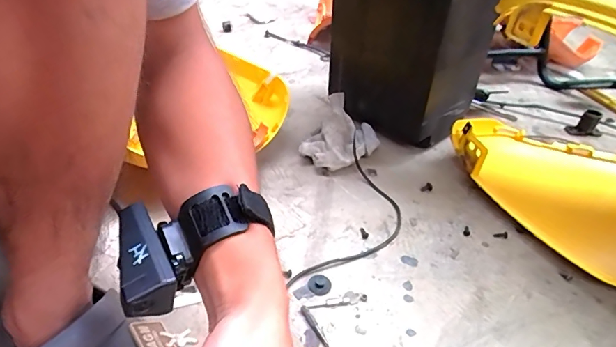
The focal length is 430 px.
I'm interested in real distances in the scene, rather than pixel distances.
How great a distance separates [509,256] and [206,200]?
1.334 ft

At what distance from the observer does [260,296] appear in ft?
0.790

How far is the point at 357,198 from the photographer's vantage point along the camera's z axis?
59.1 cm

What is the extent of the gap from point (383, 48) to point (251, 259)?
42.1cm

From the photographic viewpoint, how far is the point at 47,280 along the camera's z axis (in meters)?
0.292

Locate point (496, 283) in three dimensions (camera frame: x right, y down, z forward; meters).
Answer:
(0.214, 0.124, 0.486)

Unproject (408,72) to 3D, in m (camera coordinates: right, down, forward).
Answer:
(0.136, -0.136, 0.579)

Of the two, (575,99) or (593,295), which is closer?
(593,295)

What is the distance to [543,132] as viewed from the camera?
74.3 cm

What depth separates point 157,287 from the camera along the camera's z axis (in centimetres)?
25.1

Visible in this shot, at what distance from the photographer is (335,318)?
44.3cm

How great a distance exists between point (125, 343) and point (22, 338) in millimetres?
71

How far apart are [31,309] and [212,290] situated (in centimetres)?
15.1

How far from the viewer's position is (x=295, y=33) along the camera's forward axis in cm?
100.2

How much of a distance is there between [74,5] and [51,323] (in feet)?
0.796

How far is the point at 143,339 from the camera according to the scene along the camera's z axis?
13.46 inches

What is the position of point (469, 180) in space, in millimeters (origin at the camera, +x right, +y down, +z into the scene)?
(233, 10, 620)

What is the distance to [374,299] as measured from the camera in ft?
1.515

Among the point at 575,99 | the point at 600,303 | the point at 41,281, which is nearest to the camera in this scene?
the point at 41,281

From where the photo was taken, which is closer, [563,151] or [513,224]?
[513,224]

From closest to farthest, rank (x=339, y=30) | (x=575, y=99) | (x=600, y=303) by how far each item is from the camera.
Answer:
(x=600, y=303)
(x=339, y=30)
(x=575, y=99)

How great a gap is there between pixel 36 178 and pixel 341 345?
308 mm

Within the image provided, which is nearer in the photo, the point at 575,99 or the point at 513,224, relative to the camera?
the point at 513,224
